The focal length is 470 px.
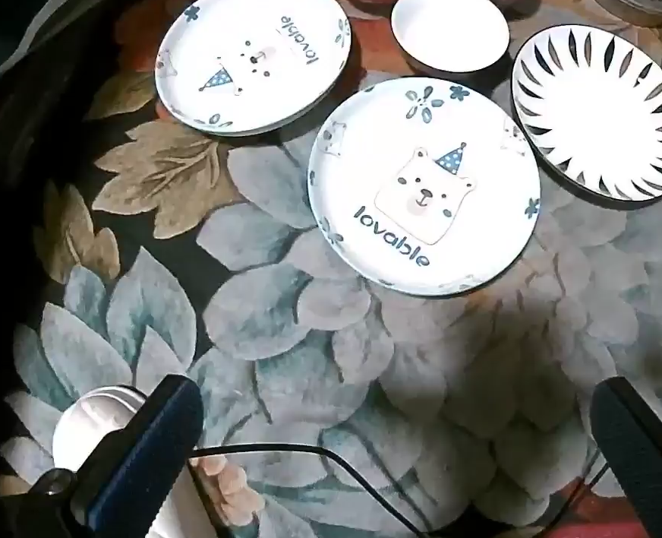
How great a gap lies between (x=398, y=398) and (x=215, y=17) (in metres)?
0.400

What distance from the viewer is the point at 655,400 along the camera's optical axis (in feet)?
1.078

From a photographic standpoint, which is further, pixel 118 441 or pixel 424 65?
pixel 424 65

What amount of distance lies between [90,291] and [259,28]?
0.984ft

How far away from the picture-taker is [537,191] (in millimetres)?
341

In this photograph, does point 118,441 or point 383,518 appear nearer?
point 118,441

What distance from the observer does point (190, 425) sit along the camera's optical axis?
114 mm

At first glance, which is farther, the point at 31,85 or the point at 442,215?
the point at 31,85

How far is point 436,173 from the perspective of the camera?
381 millimetres

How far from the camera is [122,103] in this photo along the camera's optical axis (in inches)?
16.80

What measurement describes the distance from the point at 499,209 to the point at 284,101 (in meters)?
0.212

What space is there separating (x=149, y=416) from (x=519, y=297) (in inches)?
12.89

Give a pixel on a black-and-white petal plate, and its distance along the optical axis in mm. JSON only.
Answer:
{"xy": [603, 114], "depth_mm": 388}

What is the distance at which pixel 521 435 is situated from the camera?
33.6 centimetres

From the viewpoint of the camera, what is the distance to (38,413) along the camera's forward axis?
0.364 m

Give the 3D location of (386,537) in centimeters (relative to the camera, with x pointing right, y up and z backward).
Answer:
(3.7, -21.4, -32.7)

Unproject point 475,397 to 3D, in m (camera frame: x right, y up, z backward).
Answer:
(0.111, -0.102, -0.346)

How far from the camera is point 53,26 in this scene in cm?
44.8
